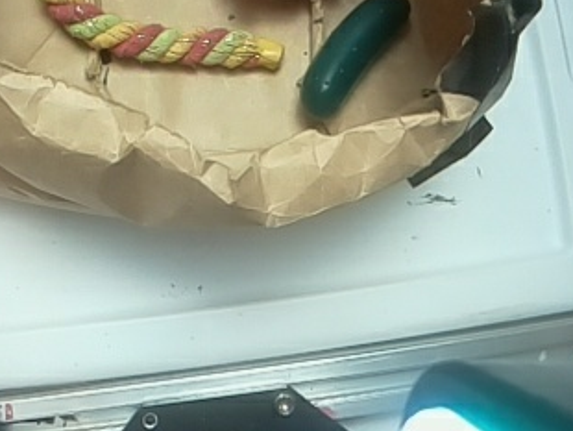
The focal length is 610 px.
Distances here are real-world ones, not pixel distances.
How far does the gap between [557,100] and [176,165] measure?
0.220 m

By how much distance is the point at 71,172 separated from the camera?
180mm

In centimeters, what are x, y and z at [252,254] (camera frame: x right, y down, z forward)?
(-1.5, 1.8, 28.7)

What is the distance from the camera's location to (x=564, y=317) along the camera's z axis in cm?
31.3

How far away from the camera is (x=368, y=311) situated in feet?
0.967

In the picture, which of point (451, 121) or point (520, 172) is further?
point (520, 172)

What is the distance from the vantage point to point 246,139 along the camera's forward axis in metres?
0.290

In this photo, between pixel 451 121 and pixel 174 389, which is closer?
pixel 451 121

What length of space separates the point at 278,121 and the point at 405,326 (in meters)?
0.112

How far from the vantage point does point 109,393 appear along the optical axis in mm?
274

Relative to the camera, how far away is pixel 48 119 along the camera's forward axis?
0.549 ft

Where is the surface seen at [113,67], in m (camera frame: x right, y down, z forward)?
(-0.080, -0.070, 0.280)

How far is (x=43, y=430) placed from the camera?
267 mm

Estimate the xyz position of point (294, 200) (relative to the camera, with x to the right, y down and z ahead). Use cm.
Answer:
(0.3, -0.4, 18.7)

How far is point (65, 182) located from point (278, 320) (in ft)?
0.444

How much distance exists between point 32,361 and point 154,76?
14.6 cm

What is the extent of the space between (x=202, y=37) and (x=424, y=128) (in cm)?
13.0

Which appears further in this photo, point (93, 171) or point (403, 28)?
point (403, 28)

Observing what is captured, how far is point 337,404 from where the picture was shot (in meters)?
0.290

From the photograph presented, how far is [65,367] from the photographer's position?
27.0 centimetres

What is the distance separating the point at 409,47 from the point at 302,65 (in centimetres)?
5.2
